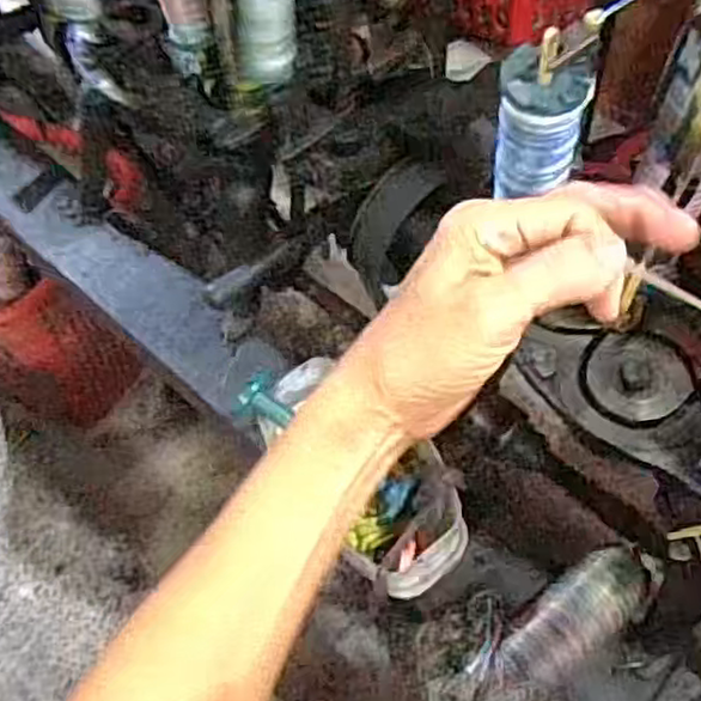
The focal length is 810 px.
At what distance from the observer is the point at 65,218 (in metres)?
0.882

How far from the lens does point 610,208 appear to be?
289 millimetres

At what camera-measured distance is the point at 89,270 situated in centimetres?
82.1

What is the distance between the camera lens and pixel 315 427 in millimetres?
292

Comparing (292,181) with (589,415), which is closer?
(589,415)

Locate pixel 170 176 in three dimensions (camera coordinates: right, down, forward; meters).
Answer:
(-0.162, -0.157, 0.751)

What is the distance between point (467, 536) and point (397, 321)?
38.8 centimetres

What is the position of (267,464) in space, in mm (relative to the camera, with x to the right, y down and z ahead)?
(-30, 42, 297)

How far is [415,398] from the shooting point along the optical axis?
0.916 feet

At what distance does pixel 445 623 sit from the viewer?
60.3 centimetres

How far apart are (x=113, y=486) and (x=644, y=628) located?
101.7 cm

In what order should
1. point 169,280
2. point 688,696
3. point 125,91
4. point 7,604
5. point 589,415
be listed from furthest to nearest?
point 7,604
point 169,280
point 125,91
point 688,696
point 589,415

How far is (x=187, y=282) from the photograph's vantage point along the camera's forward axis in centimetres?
81.1

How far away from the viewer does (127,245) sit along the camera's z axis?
835 mm

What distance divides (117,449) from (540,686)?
99.4 cm

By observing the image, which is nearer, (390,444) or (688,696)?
(390,444)

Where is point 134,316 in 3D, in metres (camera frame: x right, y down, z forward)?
(-0.202, -0.032, 0.781)

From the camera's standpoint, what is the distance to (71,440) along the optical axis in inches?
55.44

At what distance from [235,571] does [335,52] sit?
0.474 m

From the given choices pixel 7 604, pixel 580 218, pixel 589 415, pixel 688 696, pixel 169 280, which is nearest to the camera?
pixel 580 218

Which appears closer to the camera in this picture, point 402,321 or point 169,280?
point 402,321

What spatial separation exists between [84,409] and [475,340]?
1.181m

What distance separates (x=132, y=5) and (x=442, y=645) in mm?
630
